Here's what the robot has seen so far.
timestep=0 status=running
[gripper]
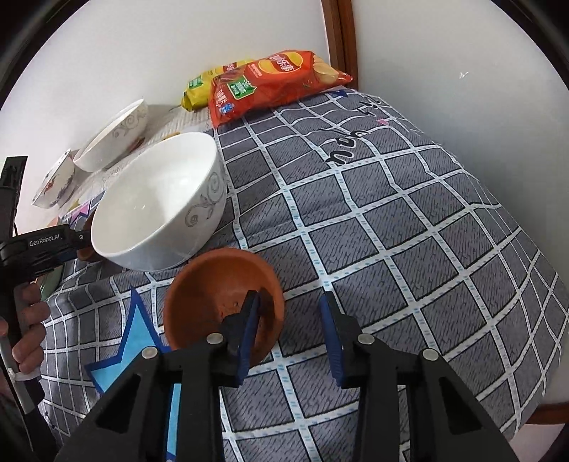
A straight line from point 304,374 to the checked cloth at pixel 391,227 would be 112 millimeters long.
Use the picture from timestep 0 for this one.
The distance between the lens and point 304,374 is 105 millimeters.
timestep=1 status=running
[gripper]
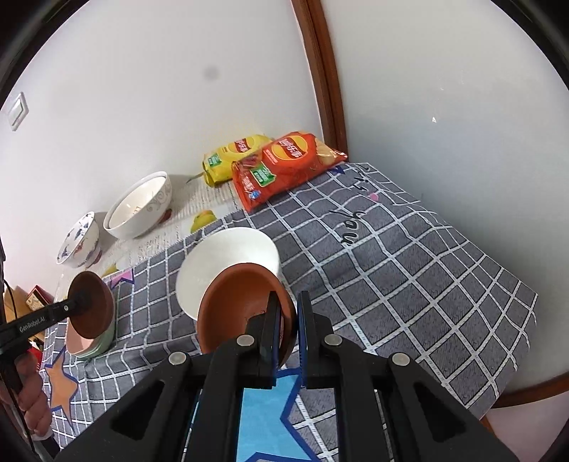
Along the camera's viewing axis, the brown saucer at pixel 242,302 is 130 millimeters out.
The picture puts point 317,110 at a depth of 546 millimeters.
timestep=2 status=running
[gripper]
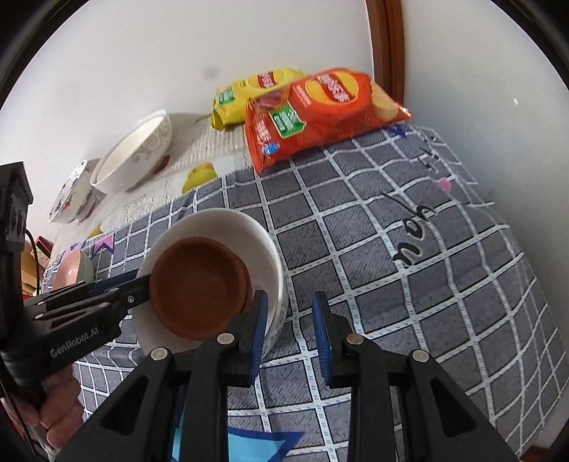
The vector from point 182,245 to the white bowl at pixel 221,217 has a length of 35 millimeters.
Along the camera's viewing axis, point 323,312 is 96 millimeters out.
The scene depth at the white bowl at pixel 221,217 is 156 millimeters.
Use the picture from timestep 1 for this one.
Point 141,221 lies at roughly 361 millimeters from the camera.
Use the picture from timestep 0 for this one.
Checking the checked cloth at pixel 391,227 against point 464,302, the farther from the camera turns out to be the checked cloth at pixel 391,227.
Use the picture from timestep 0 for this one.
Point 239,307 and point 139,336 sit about 91 millimeters from each other.
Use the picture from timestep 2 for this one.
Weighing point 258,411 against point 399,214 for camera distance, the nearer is point 258,411.
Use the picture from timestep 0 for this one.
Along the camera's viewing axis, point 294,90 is 242 millimeters out.
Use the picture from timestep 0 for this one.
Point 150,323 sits 134 millimeters from the camera.
